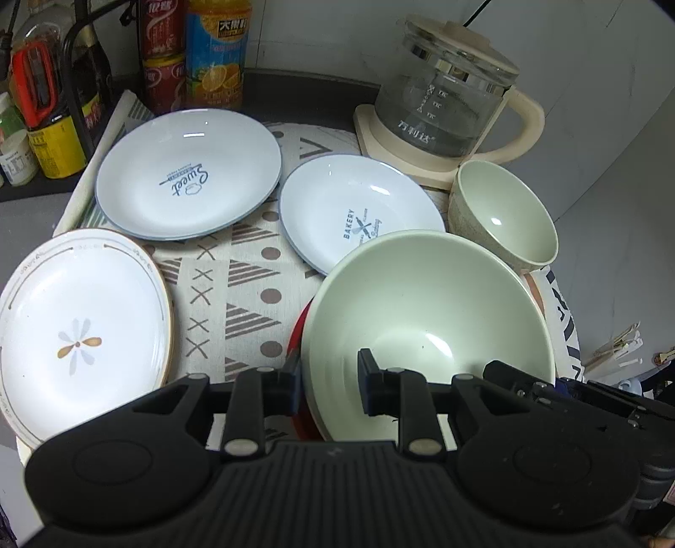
Operator: Given the spot at pixel <383, 288> and the spot at pixel <229, 260>, return the one closer to the camera.
Robot: the spot at pixel <383, 288>
Operator: I want to know how far the spot at pixel <91, 317> is from the spot at pixel <514, 332>.
Robot: ~33.4 cm
Operator: What is the distance between the camera and the spot at pixel <91, 317>?
Robot: ~21.4 cm
Operator: Determine whether the spot at pixel <514, 332> is positioned farther from the camera than the spot at pixel <531, 116>. True or false?
Robot: false
Operator: Guess how far the spot at pixel <202, 303> is from the lens.
Robot: ~25.4 cm
